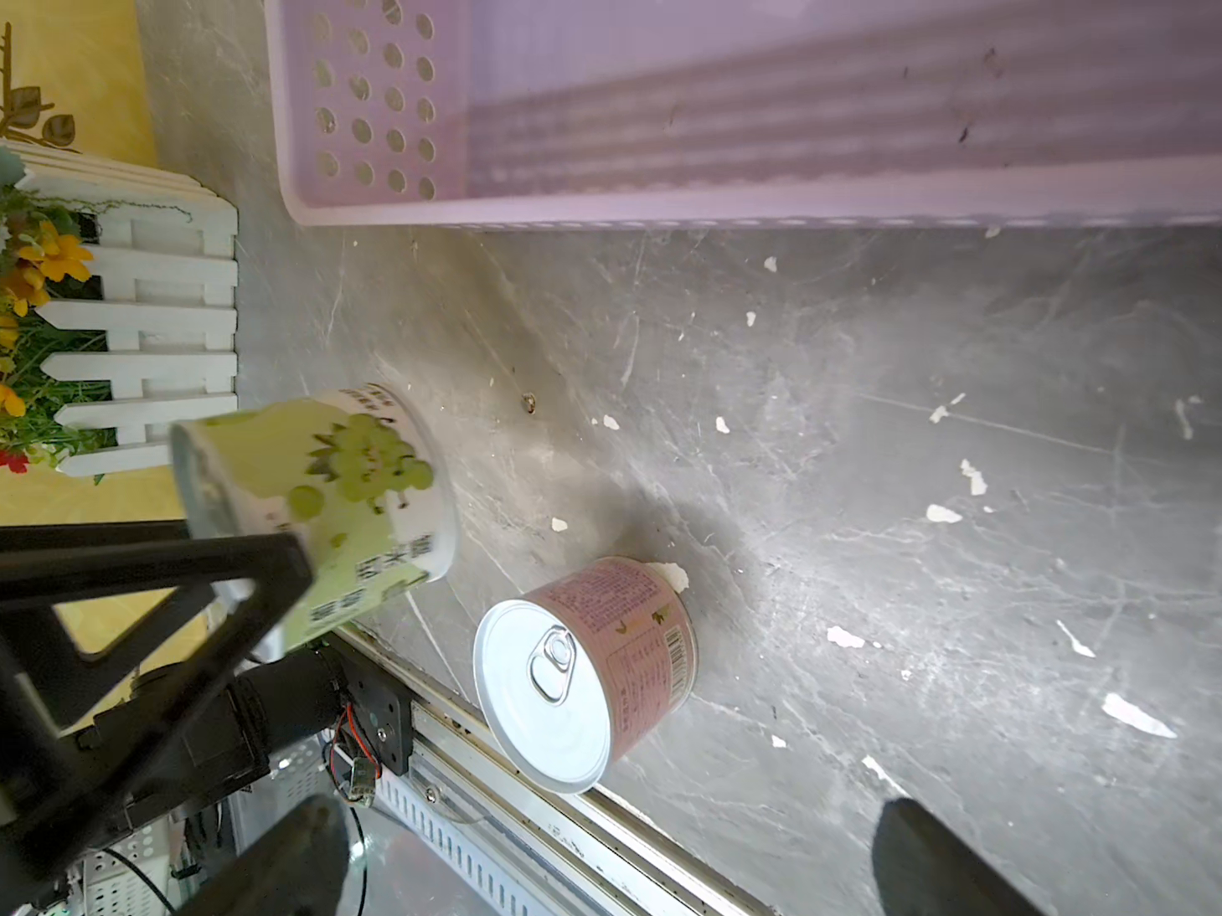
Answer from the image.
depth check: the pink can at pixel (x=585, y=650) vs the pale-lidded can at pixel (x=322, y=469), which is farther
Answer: pink can
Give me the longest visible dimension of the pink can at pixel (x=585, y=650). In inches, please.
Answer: 4
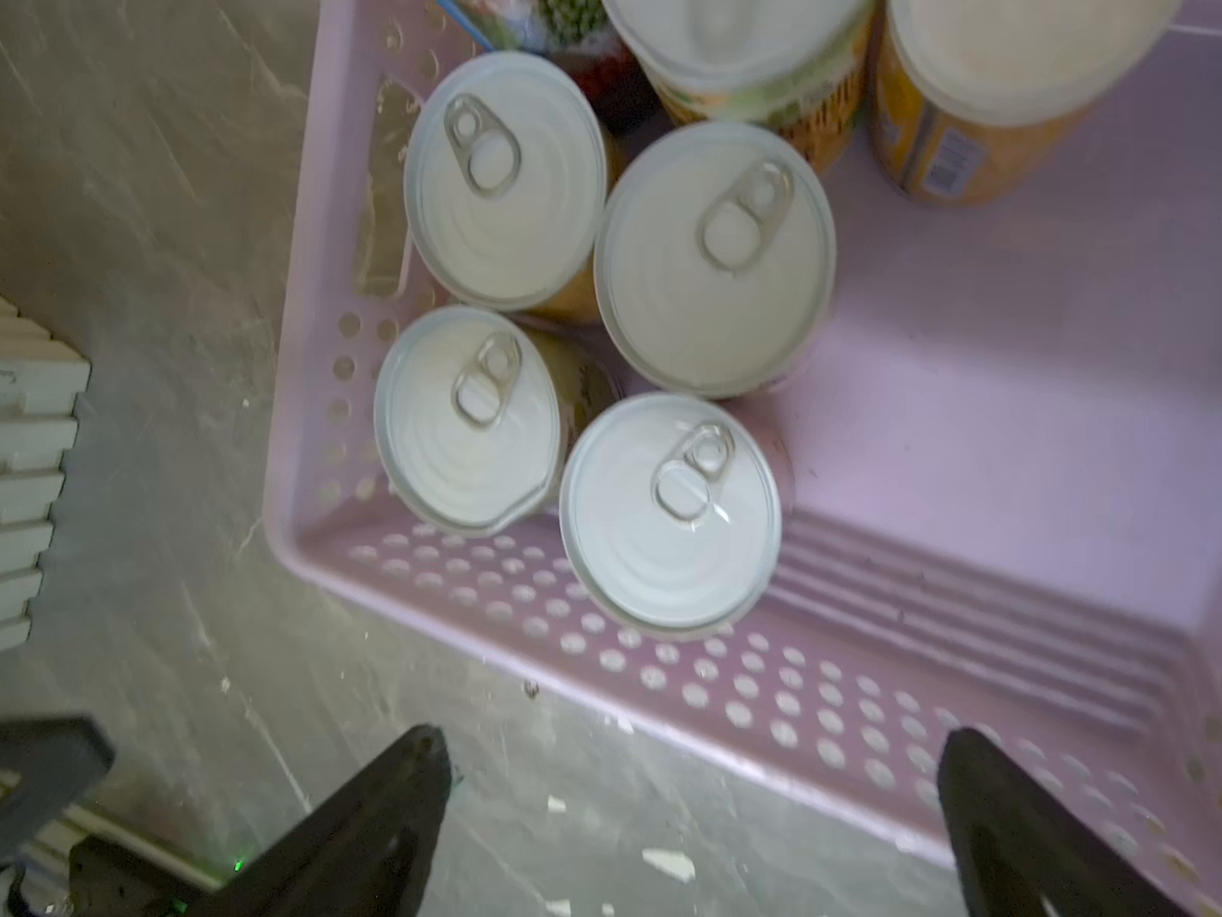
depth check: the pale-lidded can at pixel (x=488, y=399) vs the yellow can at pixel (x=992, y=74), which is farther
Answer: pale-lidded can
